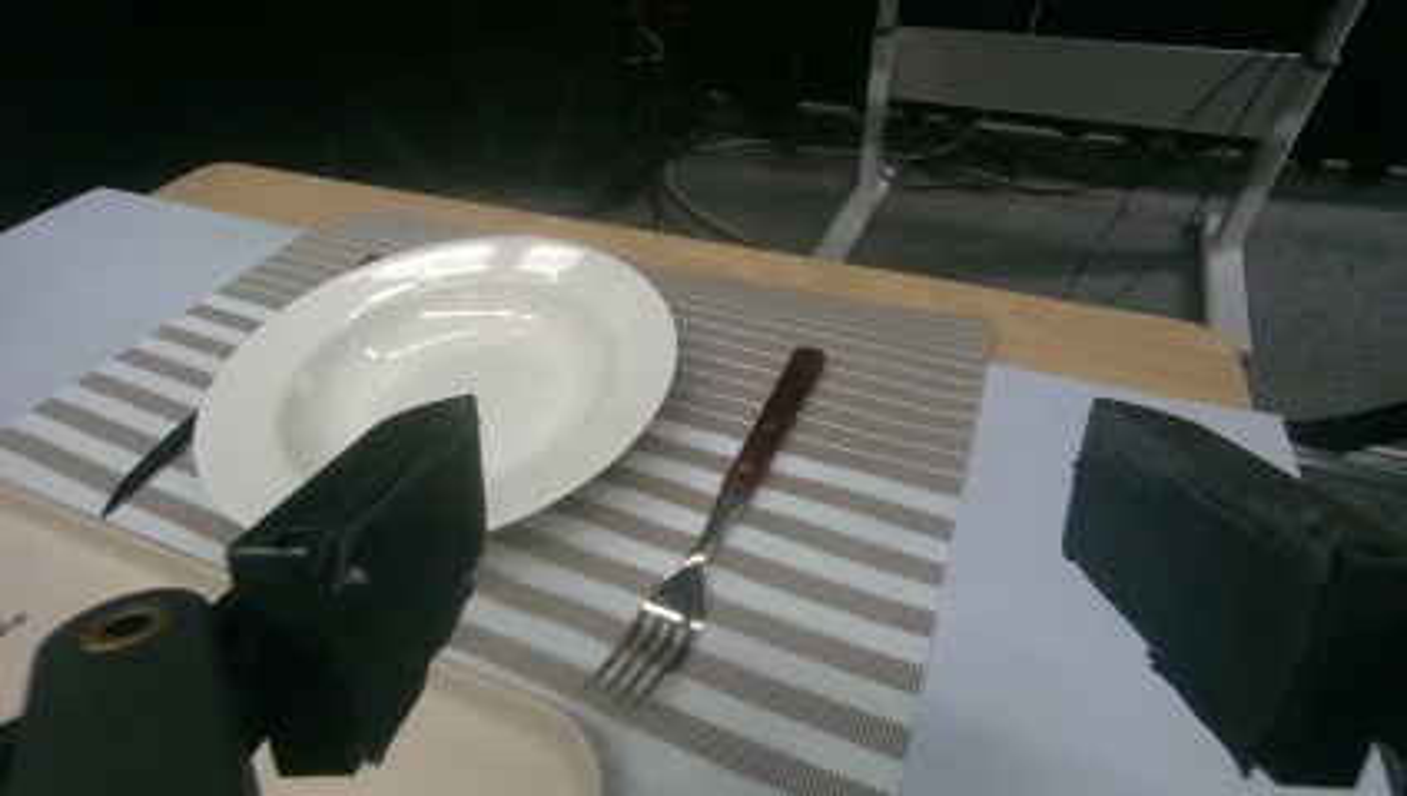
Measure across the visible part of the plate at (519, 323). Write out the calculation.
Real size ≈ 21.0 cm
Edges: (218, 379), (669, 385)
Size in the image = √((669 − 218)² + (385 − 379)²) = 451 px
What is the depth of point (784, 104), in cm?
165.9
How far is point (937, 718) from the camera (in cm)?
23.8
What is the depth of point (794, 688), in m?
0.247
